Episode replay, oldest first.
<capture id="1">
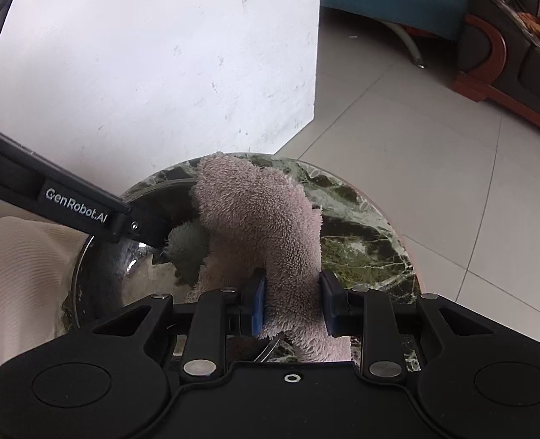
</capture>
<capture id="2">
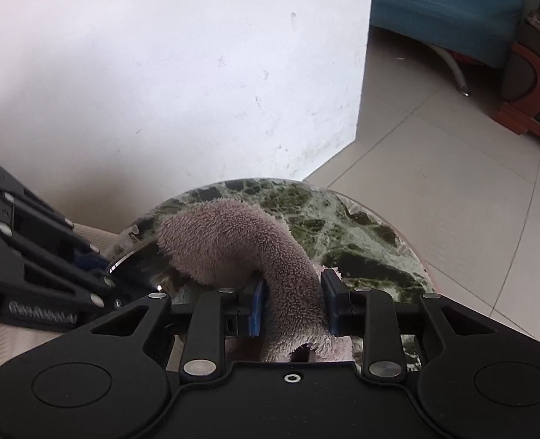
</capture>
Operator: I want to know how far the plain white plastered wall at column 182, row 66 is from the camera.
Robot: 45.3 cm.
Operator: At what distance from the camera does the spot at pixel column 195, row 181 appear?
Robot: 63.4 cm.
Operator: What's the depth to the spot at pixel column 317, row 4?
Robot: 55.7 cm.
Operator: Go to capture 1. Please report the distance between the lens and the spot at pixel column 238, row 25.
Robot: 58.0 cm.
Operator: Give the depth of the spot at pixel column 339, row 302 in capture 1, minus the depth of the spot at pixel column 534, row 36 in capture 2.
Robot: -64.7 cm.
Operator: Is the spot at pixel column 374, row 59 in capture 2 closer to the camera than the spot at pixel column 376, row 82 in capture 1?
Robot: No.
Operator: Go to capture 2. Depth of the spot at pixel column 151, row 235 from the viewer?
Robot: 25.5 cm.
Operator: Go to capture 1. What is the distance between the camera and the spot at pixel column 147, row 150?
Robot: 57.4 cm.
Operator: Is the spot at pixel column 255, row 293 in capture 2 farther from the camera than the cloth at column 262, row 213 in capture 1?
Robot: No.
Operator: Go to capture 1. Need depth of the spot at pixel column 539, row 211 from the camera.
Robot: 81.9 cm.
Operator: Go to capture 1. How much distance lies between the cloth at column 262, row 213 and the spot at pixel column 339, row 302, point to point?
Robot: 6.1 cm.
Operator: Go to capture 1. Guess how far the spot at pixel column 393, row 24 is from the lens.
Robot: 132.2 cm.
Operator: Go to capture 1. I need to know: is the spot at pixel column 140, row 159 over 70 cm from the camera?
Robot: No.
